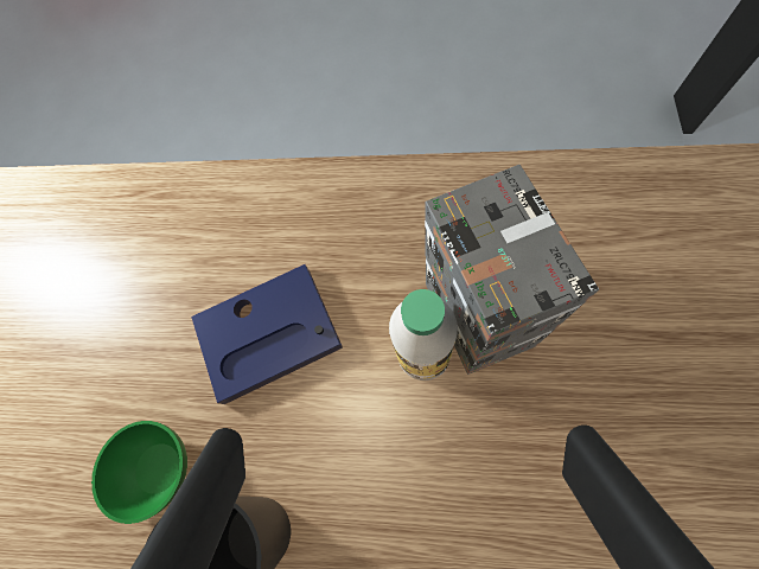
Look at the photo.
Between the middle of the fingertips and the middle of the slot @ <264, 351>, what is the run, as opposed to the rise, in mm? 180 millimetres
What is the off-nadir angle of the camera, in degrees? 21°
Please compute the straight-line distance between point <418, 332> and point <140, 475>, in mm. 328 millimetres
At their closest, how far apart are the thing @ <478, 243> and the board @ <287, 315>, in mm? 107 millimetres
